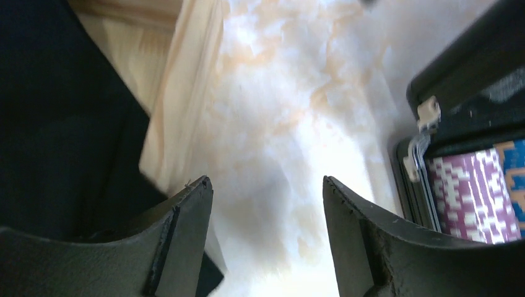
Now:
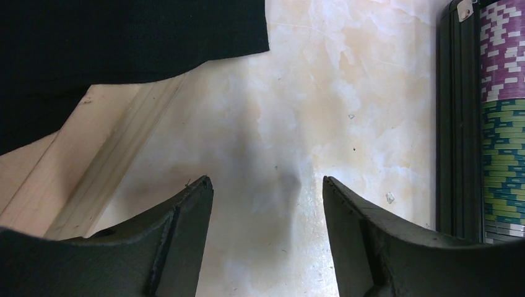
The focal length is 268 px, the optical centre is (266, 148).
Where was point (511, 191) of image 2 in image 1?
out of view
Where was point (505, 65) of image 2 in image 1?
[467, 234]
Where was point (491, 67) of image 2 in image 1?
[453, 231]
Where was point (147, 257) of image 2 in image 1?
on the gripper
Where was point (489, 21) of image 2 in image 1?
[439, 178]
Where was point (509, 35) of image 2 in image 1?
[463, 199]
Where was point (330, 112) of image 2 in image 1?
out of view
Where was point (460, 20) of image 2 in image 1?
[409, 176]
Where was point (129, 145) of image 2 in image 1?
out of view
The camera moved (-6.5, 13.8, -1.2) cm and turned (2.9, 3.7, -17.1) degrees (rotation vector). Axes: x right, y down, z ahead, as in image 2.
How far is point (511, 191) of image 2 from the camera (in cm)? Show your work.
Same point in image 1: out of view, so can't triangulate
Depth by eye: about 15.5 cm
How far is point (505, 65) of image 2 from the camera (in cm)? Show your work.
Same point in image 1: (467, 234)
Lens distortion: small
With the camera's turn undone = (467, 234) rotated by (-2.9, -3.7, 17.1) degrees = (411, 297)
Disparity in y = 297 - 65 = 232 px
Pixels from centre = 297 - 148 = 149 px
Depth = (focal length * move down - pixels from centre * move ahead) / disparity = (268 * 13.8 - 149 * (-1.2)) / 232 = (3698.4 - (-178.8)) / 232 = 3877.2 / 232 = 16.7 cm
